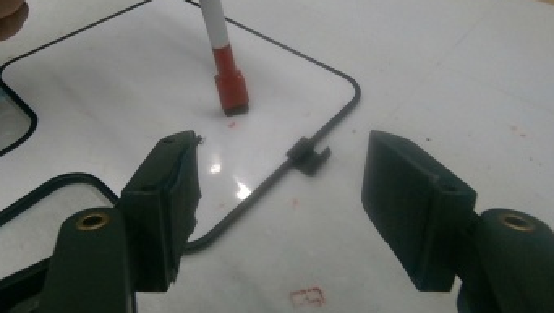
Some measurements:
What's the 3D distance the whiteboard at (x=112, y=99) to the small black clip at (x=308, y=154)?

Close to 12.6 cm.

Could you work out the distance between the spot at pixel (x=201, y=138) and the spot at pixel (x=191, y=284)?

It comes to 8.2 cm.

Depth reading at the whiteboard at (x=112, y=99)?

21.2 cm, roughly.

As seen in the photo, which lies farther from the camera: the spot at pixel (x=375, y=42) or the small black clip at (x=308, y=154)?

The spot at pixel (x=375, y=42) is further away.

